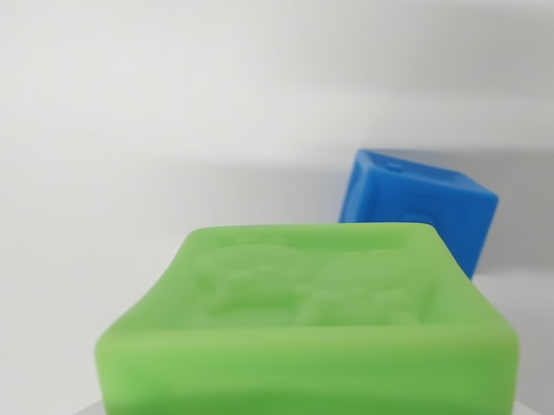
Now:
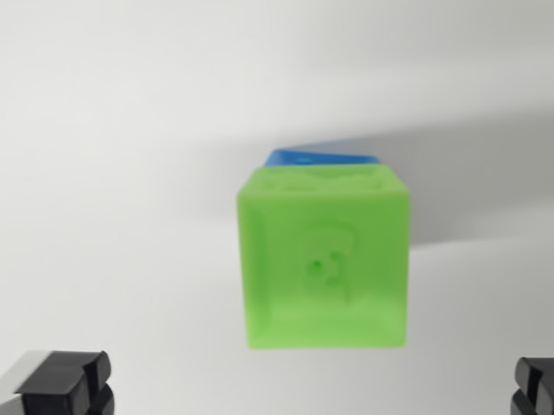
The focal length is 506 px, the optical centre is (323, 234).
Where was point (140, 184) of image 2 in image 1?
[212, 162]
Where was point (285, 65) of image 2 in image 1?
[389, 64]
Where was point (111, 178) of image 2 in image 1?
[183, 151]
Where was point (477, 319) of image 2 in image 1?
[528, 355]
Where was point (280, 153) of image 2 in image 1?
[367, 154]
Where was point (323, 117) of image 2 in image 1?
[416, 124]
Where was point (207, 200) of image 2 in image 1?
[279, 190]
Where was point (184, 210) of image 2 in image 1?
[253, 197]
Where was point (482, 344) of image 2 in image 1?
[528, 381]
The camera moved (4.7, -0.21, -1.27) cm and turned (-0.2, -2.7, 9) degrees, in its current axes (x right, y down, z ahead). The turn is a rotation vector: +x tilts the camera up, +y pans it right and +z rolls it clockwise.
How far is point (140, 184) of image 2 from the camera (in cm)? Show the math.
Match in image 1: (212, 162)
Lens distortion: small
With the camera's turn undone = (212, 162) rotated by (0.2, 2.7, -9) degrees = (227, 177)
Shift in x = 227 - 140 = 87 px
Pixels from centre = 227 - 323 = -96 px
Depth = (focal length * move right - pixels from centre * move ahead) / shift = (506 * 4.7 - (-96) * (-1.27)) / 87 = (2378.2 - 121.92) / 87 = 2256.28 / 87 = 25.9 cm
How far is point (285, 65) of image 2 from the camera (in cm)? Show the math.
Match in image 1: (389, 64)
Lens distortion: small
With the camera's turn undone = (389, 64) rotated by (0.2, 2.7, -9) degrees = (386, 51)
Shift in x = 386 - 285 = 101 px
Pixels from centre = 386 - 323 = 63 px
Depth = (focal length * move right - pixels from centre * move ahead) / shift = (506 * 4.7 - 63 * (-1.27)) / 101 = (2378.2 - (-80.01)) / 101 = 2458.21 / 101 = 24.3 cm
